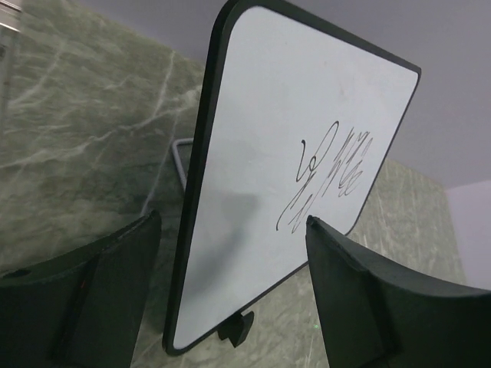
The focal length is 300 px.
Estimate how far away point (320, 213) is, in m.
0.280
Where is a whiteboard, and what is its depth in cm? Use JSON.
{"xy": [253, 176], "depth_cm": 17.1}
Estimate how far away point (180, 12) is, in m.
0.257
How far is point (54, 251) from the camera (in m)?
0.183
